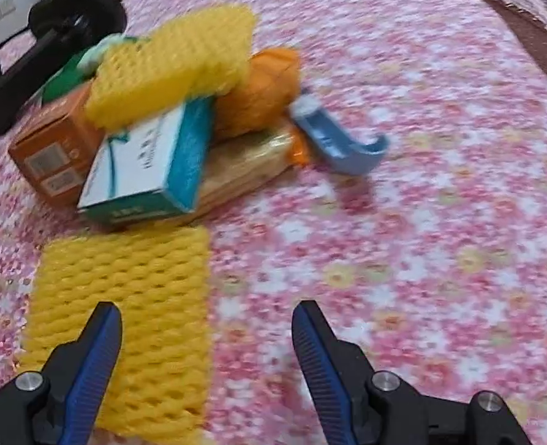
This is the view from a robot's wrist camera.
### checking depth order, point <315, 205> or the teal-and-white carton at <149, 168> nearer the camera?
The teal-and-white carton at <149, 168> is the nearer one.

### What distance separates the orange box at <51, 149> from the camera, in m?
I'd say 0.151 m.

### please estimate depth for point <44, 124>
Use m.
Roughly 0.146 m from the viewpoint.

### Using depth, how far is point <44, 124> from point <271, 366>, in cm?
My estimate is 14.6 cm.

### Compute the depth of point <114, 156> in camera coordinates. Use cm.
Close to 14.8 cm.

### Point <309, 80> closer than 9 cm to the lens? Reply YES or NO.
NO

